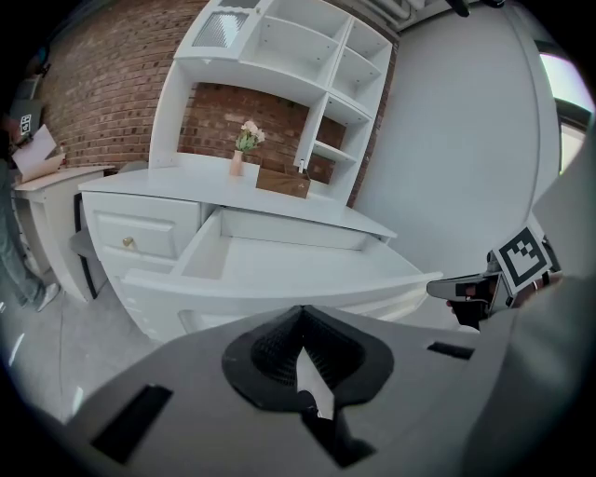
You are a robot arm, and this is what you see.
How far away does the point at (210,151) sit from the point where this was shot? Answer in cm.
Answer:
68.6cm
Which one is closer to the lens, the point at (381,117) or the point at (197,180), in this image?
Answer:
the point at (197,180)
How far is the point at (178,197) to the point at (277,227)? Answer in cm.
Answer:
25.9cm
